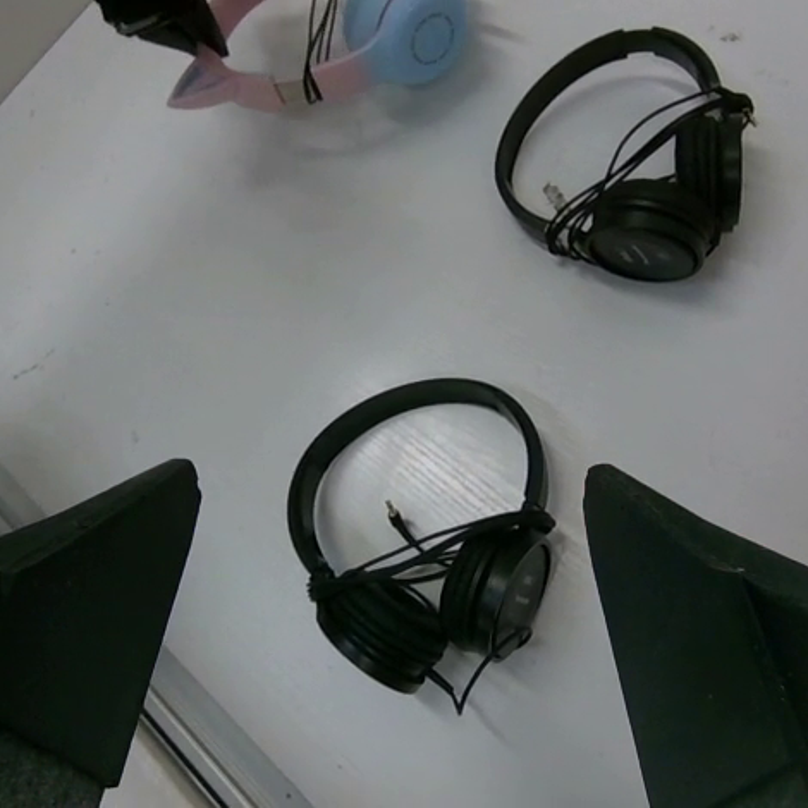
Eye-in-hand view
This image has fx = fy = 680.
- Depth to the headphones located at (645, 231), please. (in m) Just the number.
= 0.361
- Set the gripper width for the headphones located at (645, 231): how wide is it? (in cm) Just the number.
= 14.3
